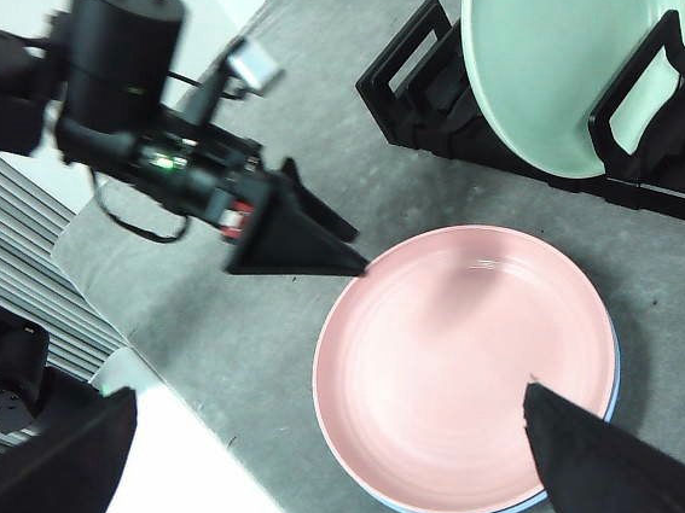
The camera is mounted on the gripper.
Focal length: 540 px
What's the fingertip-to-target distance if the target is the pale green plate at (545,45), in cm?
The pale green plate at (545,45) is located 34.2 centimeters from the end effector's fingertips.
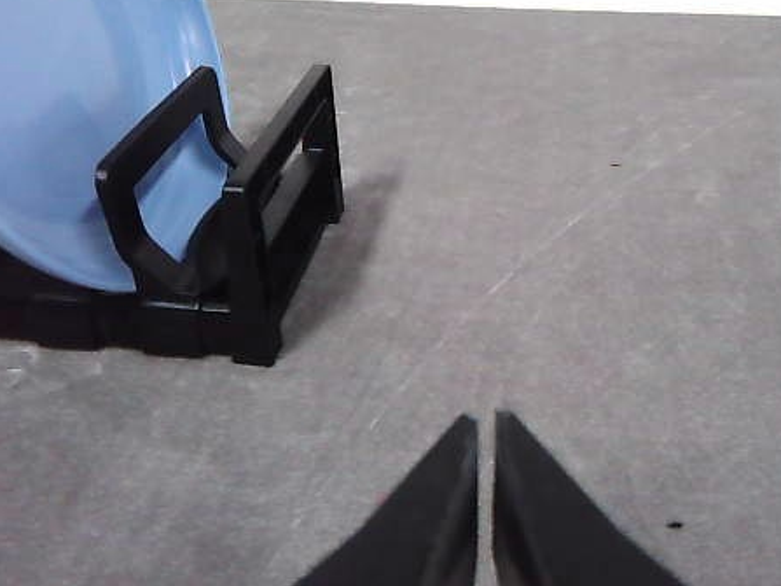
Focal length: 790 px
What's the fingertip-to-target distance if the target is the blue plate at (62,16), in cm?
The blue plate at (62,16) is located 29.0 centimeters from the end effector's fingertips.
